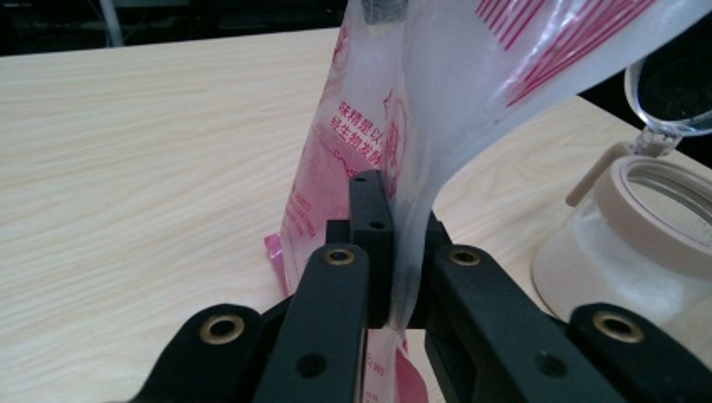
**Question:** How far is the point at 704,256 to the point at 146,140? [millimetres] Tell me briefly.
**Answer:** roughly 365 millimeters

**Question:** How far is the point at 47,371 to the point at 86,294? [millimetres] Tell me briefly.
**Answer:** roughly 41 millimeters

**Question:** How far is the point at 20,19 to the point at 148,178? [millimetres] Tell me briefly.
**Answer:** roughly 1932 millimeters

